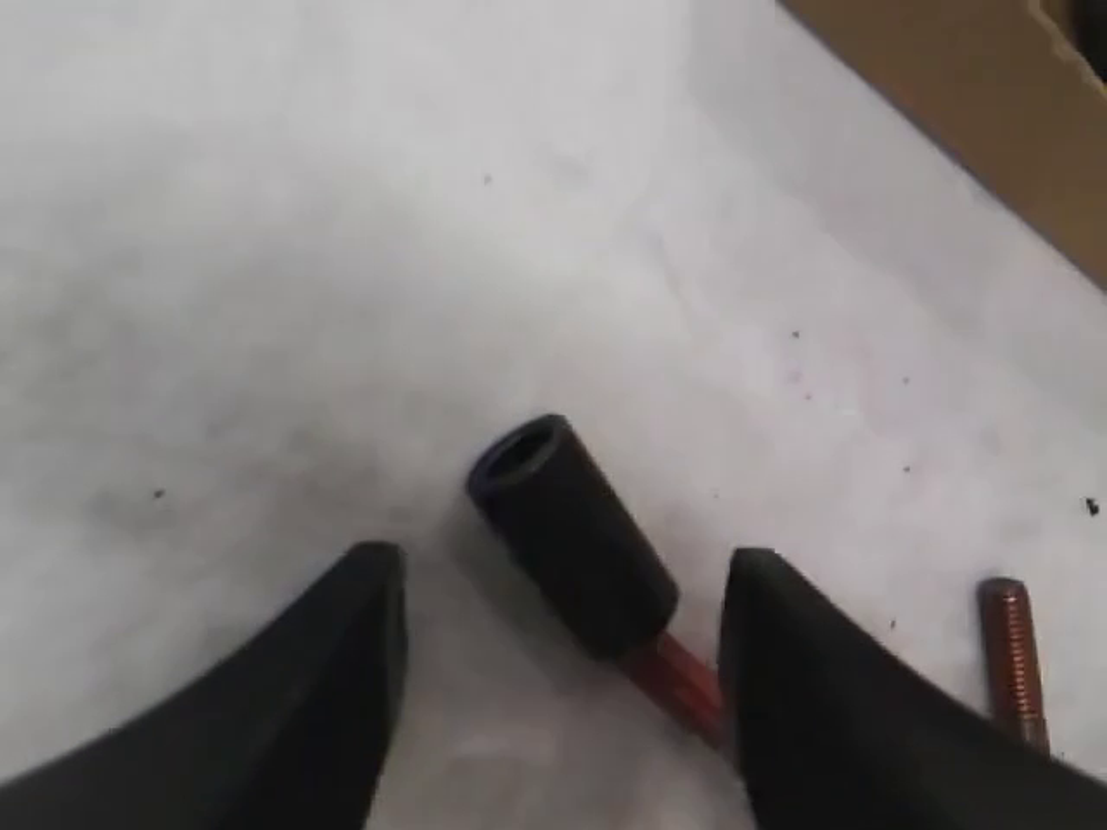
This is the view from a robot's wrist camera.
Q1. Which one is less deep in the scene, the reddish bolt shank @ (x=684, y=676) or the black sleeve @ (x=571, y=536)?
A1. The black sleeve is the nearer one.

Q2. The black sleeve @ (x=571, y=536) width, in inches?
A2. I'd say 0.7 inches.

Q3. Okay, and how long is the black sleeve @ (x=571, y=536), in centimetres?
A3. Roughly 3.6 centimetres.

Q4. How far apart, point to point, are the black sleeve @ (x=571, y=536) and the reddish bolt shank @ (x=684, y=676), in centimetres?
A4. About 4.0 centimetres, straight-line.

